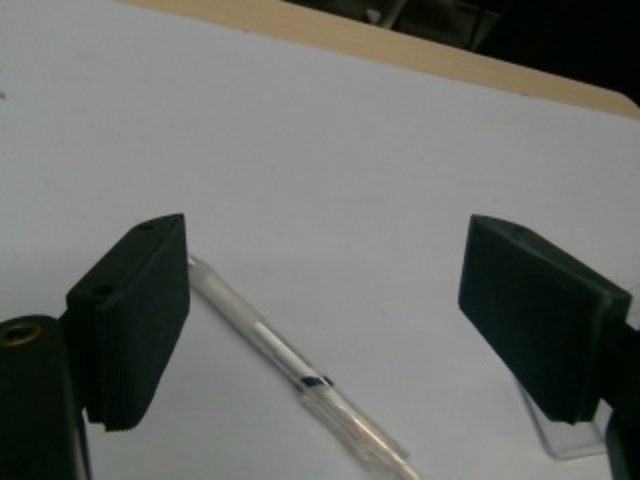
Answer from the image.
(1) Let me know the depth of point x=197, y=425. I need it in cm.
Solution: 16.9 cm
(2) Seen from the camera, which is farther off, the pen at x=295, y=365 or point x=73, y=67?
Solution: point x=73, y=67
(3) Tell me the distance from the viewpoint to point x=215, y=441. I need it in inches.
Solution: 6.6 in
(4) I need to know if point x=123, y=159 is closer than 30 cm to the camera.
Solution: yes
